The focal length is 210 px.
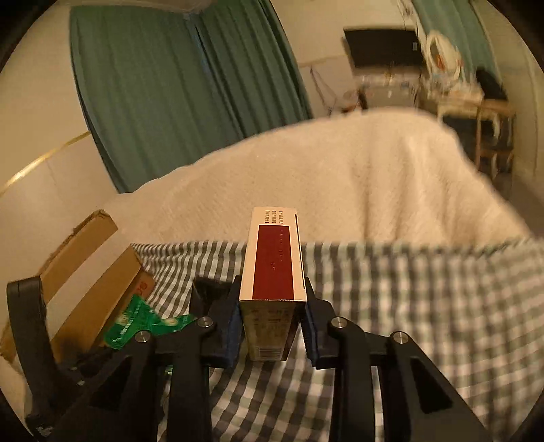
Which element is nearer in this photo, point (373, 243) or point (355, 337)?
point (355, 337)

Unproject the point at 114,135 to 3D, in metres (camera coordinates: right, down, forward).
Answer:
(-0.972, -0.572, 0.930)

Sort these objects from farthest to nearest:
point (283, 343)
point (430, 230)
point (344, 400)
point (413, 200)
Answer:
point (413, 200), point (430, 230), point (283, 343), point (344, 400)

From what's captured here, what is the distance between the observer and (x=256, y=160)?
390 mm

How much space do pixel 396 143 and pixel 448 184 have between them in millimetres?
123

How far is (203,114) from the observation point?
173.1 centimetres

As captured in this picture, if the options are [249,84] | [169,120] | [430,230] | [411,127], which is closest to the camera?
[430,230]

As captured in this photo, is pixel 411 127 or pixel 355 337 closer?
pixel 355 337

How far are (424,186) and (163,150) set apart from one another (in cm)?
156.7

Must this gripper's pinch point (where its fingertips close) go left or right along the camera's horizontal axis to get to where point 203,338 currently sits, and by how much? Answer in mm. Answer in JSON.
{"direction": "left", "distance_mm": 27}

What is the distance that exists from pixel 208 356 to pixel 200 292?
0.145 m

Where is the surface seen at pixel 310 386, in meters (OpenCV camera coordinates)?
(0.030, 0.124, 0.128)

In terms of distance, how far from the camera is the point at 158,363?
59mm

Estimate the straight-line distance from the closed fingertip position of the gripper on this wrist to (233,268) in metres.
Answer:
0.135

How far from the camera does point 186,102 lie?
1519mm

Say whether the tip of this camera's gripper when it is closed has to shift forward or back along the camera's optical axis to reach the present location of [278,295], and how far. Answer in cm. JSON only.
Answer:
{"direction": "back", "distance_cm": 4.2}

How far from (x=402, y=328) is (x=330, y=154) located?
0.299 meters

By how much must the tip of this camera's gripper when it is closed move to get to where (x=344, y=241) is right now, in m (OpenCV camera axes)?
(0.075, -0.022, 0.080)

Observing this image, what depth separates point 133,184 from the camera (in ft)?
3.551

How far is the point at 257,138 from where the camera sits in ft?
1.620

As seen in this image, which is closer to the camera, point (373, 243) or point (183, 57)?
point (373, 243)

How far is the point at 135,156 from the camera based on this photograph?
109.3 cm

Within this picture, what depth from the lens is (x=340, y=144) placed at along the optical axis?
1.155 ft

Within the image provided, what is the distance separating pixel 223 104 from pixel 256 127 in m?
0.466

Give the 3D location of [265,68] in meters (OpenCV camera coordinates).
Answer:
(-0.067, -1.650, 1.713)

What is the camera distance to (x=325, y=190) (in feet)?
0.960

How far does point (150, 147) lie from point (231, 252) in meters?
1.364
